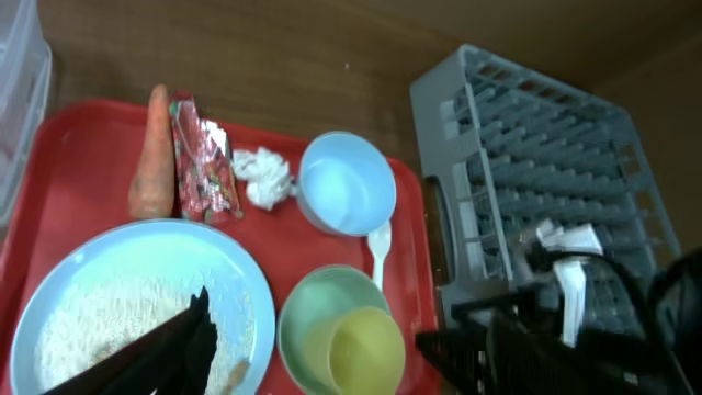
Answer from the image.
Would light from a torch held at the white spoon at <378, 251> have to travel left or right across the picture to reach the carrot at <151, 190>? left
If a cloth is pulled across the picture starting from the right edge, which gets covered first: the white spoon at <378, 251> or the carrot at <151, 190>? the white spoon
